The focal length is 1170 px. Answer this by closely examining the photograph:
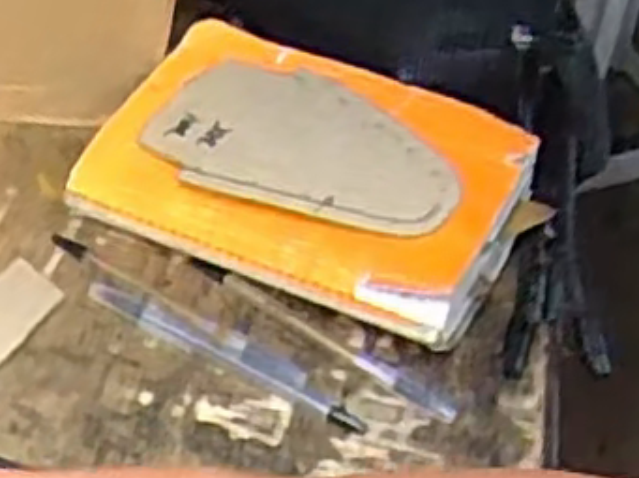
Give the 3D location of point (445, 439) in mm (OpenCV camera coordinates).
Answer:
(54, 87, 509)

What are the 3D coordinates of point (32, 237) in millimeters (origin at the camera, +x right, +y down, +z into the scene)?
(-144, -1, 577)

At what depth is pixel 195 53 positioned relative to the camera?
626 mm

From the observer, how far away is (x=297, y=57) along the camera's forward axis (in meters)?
0.624

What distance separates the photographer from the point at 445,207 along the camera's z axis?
55.1 cm

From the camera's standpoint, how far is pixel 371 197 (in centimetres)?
55.0

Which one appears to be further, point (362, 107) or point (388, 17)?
point (388, 17)

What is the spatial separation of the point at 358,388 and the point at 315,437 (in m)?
0.035

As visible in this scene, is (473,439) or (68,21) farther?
(68,21)

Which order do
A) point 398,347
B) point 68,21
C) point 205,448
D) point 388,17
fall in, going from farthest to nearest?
point 388,17 > point 68,21 > point 398,347 > point 205,448

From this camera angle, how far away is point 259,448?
0.493 m

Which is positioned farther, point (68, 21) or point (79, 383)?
point (68, 21)

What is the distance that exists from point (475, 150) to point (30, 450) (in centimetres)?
25.9

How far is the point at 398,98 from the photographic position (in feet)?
1.985

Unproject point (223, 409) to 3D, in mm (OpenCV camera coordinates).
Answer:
(-42, 75, 508)

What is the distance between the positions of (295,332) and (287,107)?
11.9 cm

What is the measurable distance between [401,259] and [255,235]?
0.226 ft

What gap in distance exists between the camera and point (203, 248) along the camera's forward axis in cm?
55.2

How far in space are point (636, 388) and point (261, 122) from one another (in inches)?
63.65

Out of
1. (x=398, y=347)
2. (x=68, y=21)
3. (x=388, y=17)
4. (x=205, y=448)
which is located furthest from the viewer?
(x=388, y=17)

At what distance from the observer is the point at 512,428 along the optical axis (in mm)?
520

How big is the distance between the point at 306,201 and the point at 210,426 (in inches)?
4.54

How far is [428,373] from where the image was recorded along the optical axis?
1.758 ft
